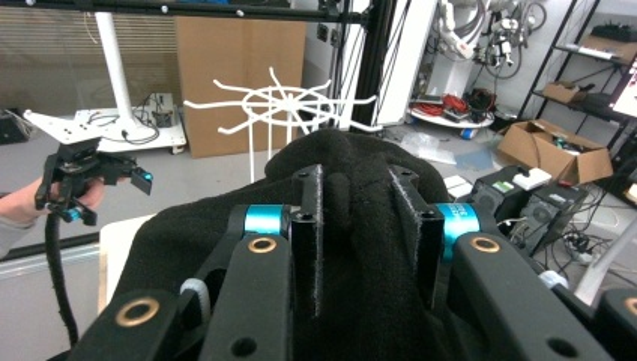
Operator: Please verify whether the lens is less than 2.7 feet from the surface at [184, 30]. Reply YES or NO.
Robot: NO
Operator: Depth ordering question: the surface at [24, 274] in front of the surface at [66, 91] relative to the camera? Reply YES or NO.
Robot: YES
Operator: Depth reading at the surface at [559, 26] in feet?
Robot: From where the picture was taken, the surface at [559, 26] is about 8.7 feet away.
Operator: Depth reading at the surface at [418, 125] in feet?
Robot: The distance between the camera and the surface at [418, 125] comes out to 9.7 feet.
Operator: Along the camera's depth axis, how much farther is the surface at [588, 17] than the surface at [105, 137] in feet?
Robot: Along the depth axis, the surface at [588, 17] lies beyond the surface at [105, 137] by 1.4 feet.
Operator: Say how far the surface at [184, 30] is from the surface at [418, 125]. (in feet)
Robot: In the real scene, the surface at [184, 30] and the surface at [418, 125] are separated by 6.8 feet, point to point.
Operator: Can you estimate how far the surface at [105, 137] is from the surface at [66, 91] in feet?
Robot: distance from the surface at [66, 91] to the surface at [105, 137] is roughly 2.1 feet
